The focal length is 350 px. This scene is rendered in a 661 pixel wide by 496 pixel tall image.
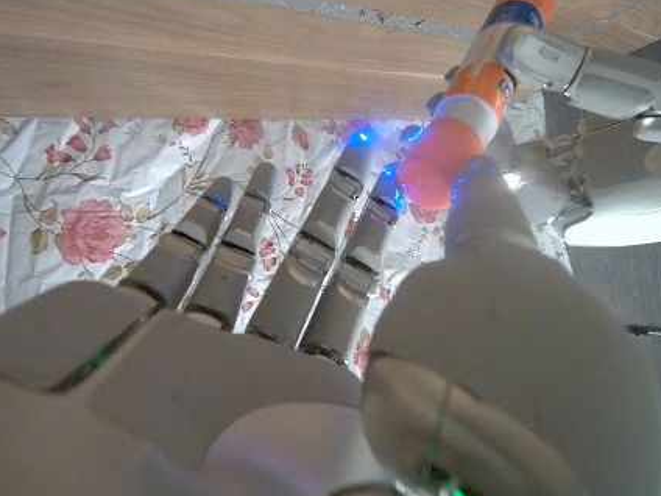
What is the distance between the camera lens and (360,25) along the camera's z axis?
0.385 m

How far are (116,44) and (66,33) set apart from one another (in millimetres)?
40

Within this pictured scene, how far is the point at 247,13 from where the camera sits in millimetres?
323

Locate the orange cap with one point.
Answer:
[440,148]

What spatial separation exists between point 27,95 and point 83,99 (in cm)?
5.3

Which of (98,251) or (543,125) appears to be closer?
(98,251)

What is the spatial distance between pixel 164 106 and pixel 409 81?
369 millimetres

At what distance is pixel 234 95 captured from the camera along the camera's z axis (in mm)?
477

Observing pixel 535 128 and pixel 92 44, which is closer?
pixel 92 44

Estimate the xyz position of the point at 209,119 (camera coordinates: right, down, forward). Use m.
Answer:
(-0.191, -0.185, 0.533)

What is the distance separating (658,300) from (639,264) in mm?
152

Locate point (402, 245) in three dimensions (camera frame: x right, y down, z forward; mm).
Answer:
(134, -4, 677)

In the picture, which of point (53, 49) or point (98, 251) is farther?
point (98, 251)

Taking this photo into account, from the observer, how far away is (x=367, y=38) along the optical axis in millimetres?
413

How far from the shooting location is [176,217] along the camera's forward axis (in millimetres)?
499

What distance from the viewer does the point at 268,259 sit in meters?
0.550

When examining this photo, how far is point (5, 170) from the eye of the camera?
0.396 metres

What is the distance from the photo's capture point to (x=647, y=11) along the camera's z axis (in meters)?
0.518
